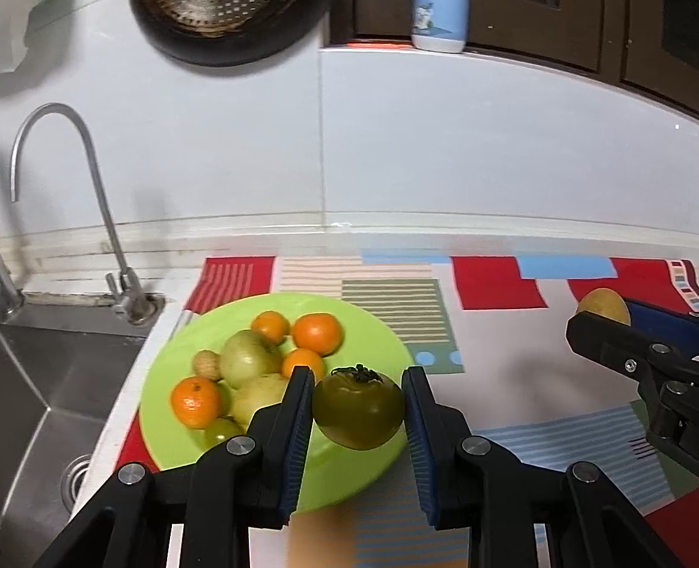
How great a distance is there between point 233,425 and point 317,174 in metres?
0.28

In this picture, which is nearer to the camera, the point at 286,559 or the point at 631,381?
the point at 286,559

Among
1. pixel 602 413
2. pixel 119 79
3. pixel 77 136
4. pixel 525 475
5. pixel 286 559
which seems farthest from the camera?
pixel 77 136

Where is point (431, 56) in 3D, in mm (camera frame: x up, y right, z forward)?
(235, 83, 323)

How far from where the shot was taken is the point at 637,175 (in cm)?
38.6

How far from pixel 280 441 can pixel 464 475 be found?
4.2 centimetres

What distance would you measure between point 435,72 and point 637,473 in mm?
422

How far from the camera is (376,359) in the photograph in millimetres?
305

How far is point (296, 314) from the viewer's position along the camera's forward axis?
351mm

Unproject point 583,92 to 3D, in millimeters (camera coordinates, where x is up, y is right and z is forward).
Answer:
(227, 276, 330)

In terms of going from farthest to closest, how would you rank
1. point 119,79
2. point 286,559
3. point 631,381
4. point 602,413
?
1. point 119,79
2. point 631,381
3. point 602,413
4. point 286,559

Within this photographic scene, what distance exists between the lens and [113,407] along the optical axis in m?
0.29

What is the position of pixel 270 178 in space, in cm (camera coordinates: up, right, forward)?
(12.0, -9.1, 40.4)

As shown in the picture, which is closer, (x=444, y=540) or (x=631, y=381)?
(x=444, y=540)

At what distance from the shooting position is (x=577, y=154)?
0.38m

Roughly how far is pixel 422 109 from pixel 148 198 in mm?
348

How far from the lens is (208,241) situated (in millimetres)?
433

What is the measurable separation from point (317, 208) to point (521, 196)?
252 mm

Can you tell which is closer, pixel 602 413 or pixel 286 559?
pixel 286 559

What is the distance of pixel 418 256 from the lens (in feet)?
1.42

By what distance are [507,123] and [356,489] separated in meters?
0.39

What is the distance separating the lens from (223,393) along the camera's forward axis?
0.28m

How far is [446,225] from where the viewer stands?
1.432ft
